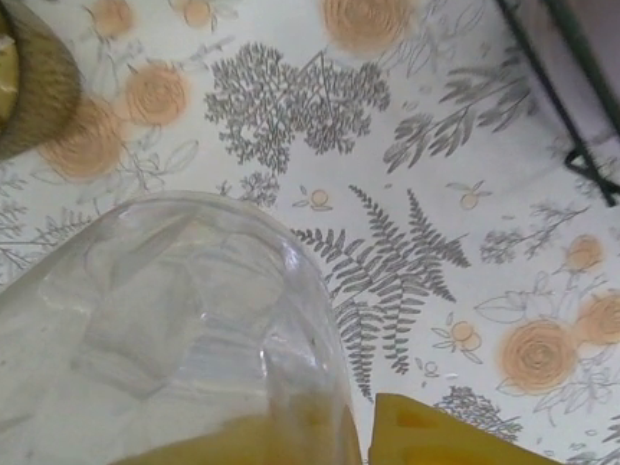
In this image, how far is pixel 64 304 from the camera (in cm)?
27.8

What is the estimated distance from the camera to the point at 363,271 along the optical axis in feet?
0.915

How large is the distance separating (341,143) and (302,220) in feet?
0.138

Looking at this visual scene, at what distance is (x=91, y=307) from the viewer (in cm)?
27.9

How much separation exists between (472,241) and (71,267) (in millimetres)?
196

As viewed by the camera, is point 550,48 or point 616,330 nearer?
point 550,48

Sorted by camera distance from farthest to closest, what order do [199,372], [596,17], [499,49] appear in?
[199,372] → [499,49] → [596,17]

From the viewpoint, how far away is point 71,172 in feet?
0.888

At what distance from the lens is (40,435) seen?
0.926 ft

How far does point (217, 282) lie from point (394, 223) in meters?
0.090

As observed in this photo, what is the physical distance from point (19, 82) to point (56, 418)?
6.85 inches

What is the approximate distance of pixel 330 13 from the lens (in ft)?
0.842

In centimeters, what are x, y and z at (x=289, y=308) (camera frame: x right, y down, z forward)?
(-1.0, 3.7, 27.7)

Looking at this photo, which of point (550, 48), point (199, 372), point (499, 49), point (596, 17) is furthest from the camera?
point (199, 372)

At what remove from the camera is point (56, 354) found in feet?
0.927

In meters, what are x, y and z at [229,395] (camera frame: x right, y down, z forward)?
(-0.040, 0.081, 0.284)

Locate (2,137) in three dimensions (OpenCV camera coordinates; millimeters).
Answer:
(-102, -31, 189)

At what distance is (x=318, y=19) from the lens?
0.844 feet

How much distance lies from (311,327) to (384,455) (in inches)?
8.25

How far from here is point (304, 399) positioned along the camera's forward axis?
0.933ft

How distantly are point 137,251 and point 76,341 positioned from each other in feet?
0.182

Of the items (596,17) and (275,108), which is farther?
(275,108)

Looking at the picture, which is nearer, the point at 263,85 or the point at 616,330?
the point at 263,85
